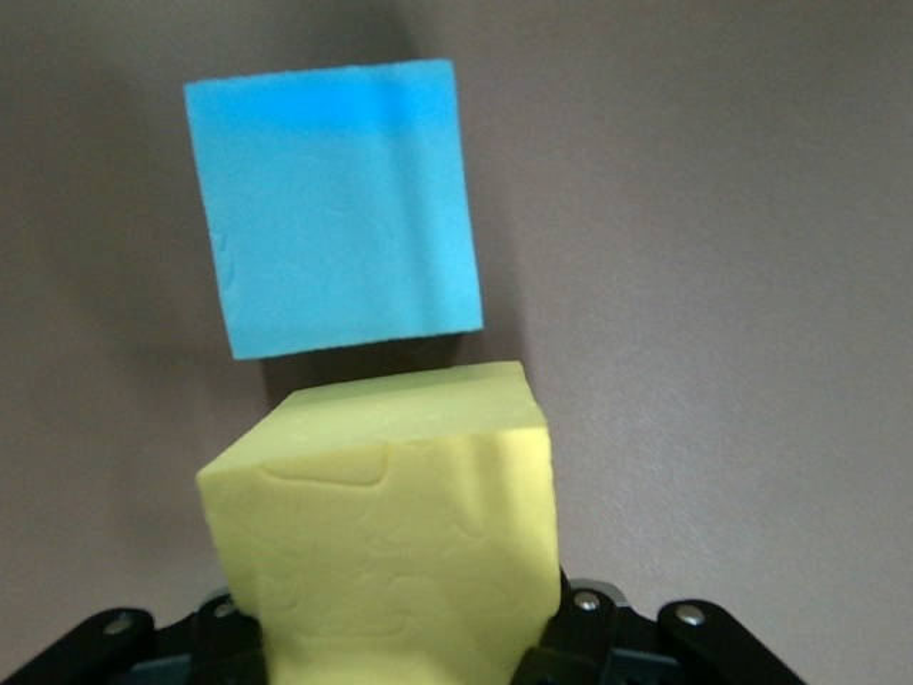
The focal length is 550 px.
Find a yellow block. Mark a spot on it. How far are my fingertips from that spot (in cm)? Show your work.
Where the fingertips would meet: at (423, 545), depth ≈ 16.4 cm
Yellow block: at (381, 513), depth ≈ 9.9 cm
Forward = object depth − fingertip depth = 9.9 − 16.4 = -6.5 cm
Right of the fingertips ≈ -0.3 cm
Down from the fingertips ≈ -3.0 cm
Total distance = √(forward² + right² + down²) = √((-6.5)² + (-0.3)² + (-3.0)²) = 7.2 cm
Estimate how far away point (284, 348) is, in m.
0.125
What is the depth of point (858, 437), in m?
0.186
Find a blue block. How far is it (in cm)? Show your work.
Pixel: (331, 167)
Edge pixels: (317, 70), (350, 344)
Span in pixels = √((350 − 317)² + (344 − 70)²) = 276 px
True span ≈ 5.9 cm
Distance = focal length × true span / span in pixels = 550 × 5.9 / 276 = 11.8 cm
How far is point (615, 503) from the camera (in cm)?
19.3
